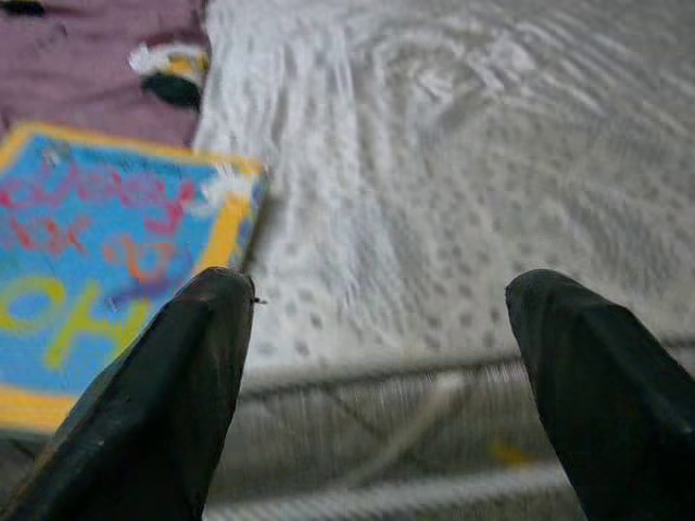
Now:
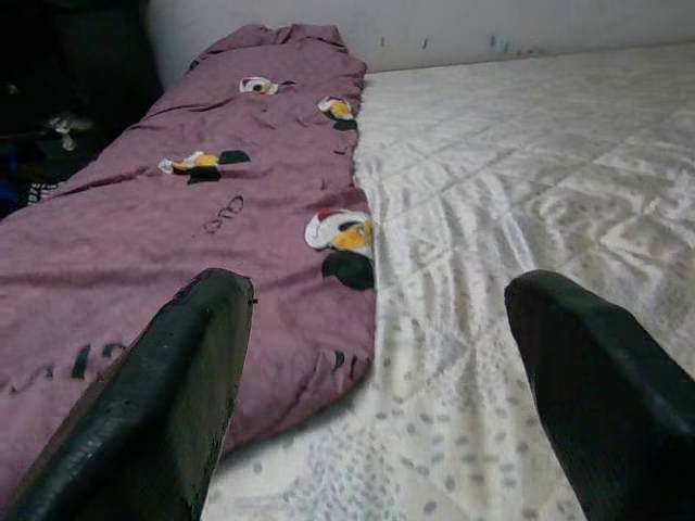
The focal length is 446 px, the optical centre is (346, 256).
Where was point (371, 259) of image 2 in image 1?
[200, 87]
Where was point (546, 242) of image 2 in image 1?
[370, 79]
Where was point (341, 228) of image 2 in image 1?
[171, 57]
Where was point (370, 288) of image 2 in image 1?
[193, 107]
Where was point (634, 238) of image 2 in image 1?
[444, 75]
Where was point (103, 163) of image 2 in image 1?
out of view
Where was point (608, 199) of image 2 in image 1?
[435, 46]
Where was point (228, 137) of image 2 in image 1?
out of view
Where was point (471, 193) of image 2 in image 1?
[314, 40]
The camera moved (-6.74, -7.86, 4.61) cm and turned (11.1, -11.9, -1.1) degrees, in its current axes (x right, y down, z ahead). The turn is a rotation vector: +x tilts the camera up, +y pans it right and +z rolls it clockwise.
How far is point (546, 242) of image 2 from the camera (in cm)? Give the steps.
Same point in image 1: (370, 79)
Lens distortion: small
Without the rotation = (370, 79) rotated by (-11.1, 11.9, 1.1) degrees = (464, 170)
Parallax in x = 464 − 546 = -82 px
Pixels from centre = 464 − 346 = 118 px
Depth = (focal length × move right − pixels from centre × move ahead) / parallax = (446 × (-6.74) − 118 × 4.61) / (-82) = (-3006.04 − 543.98) / (-82) = -3550.02 / (-82) = 43.3 cm
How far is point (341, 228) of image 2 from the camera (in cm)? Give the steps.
Same point in image 1: (171, 57)
Lens distortion: small
Without the rotation = (171, 57) rotated by (-11.1, 11.9, 1.1) degrees = (281, 159)
Parallax in y = 159 − 228 = -69 px
Pixels from centre = 159 − 256 = -97 px
Depth = (focal length × move down − pixels from centre × move ahead) / parallax = (446 × (-7.86) − (-97) × 4.61) / (-69) = (-3505.56 − (-447.17)) / (-69) = -3058.39 / (-69) = 44.3 cm
